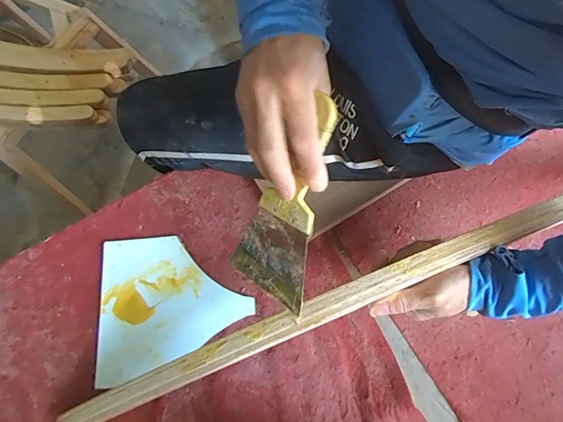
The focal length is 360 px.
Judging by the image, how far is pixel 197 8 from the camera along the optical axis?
1.521 metres

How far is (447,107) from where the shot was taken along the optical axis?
0.340m

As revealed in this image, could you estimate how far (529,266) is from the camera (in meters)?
0.331

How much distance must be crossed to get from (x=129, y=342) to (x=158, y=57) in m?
1.299

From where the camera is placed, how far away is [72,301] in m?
0.510

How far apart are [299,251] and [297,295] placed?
46mm

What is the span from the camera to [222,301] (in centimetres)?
48.4

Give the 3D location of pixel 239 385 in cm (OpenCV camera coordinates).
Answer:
(-5.2, 21.8, 46.3)

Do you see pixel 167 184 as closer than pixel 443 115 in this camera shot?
No

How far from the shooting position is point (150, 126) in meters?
0.495

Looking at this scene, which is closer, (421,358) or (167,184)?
(421,358)

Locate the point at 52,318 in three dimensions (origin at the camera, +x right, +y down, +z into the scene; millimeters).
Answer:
(-299, 141, 506)

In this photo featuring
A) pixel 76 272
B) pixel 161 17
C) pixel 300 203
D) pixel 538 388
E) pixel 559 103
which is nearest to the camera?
pixel 559 103

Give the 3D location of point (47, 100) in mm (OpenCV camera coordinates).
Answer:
(-556, -263, 918)

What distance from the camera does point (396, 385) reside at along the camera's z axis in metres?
0.435

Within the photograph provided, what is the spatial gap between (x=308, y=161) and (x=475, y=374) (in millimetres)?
363

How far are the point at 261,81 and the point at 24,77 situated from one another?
92.1 cm

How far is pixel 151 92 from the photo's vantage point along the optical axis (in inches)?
19.57

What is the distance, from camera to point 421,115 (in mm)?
341

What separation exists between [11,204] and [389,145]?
1.507m

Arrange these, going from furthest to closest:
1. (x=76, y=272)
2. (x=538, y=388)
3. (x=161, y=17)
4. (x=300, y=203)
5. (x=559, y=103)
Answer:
(x=161, y=17) > (x=76, y=272) > (x=538, y=388) > (x=300, y=203) > (x=559, y=103)

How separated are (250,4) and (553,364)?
540mm
